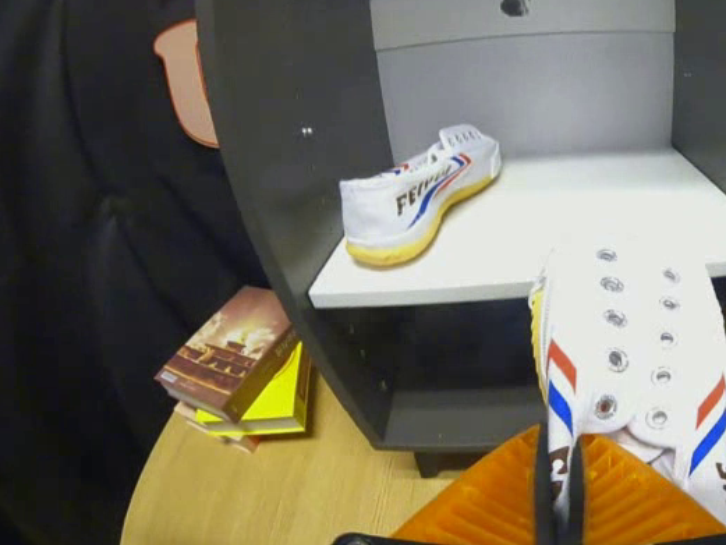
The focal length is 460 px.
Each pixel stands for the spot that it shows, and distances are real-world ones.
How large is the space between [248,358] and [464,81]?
18.07 inches

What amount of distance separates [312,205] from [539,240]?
0.591ft

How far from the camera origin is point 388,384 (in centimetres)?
46.8

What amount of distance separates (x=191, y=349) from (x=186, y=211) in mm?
335

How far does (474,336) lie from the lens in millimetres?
515

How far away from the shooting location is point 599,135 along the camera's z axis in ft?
1.46

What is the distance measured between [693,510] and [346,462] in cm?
51.5

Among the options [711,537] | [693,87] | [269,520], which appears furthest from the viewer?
[269,520]

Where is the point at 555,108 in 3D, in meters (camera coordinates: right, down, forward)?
(0.201, -0.212, 0.443)

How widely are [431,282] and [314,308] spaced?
0.325 ft

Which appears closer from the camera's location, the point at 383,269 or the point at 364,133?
the point at 383,269

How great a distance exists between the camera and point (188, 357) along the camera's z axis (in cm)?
59.4

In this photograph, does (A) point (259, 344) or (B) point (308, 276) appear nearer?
(B) point (308, 276)

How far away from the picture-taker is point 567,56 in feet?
1.32

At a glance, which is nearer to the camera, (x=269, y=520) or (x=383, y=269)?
(x=383, y=269)

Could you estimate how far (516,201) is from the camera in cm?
38.1

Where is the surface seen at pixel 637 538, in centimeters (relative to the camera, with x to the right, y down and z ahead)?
(5.0, 6.9, 7.0)

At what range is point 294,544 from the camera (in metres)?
0.45

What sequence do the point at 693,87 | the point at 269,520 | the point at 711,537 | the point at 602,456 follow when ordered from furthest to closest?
1. the point at 269,520
2. the point at 693,87
3. the point at 602,456
4. the point at 711,537

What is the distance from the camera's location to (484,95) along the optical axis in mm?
460

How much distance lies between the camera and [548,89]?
0.43 m

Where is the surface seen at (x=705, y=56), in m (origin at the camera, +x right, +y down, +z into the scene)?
(0.288, -0.231, 0.281)

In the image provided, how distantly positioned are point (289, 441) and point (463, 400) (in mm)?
287
